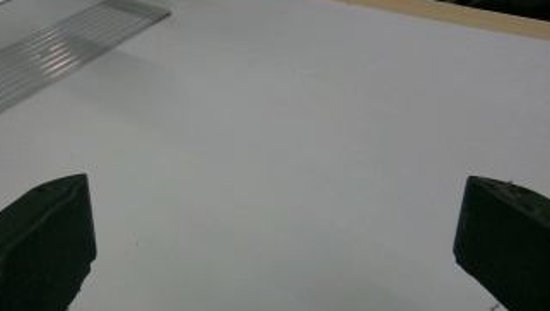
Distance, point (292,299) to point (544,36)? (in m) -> Straight line: 0.364 m.
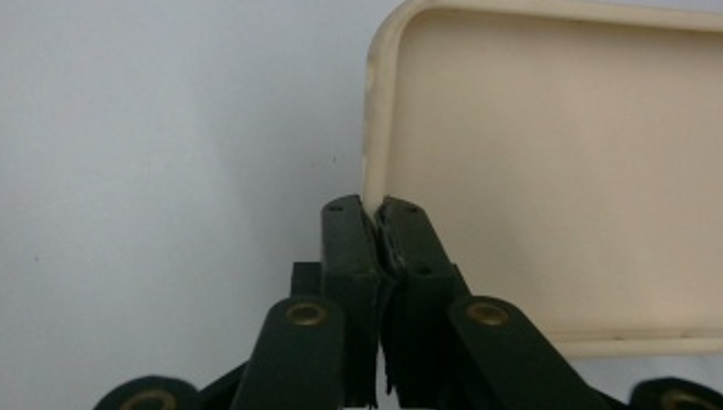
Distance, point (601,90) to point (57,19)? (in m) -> Straight line: 0.158 m.
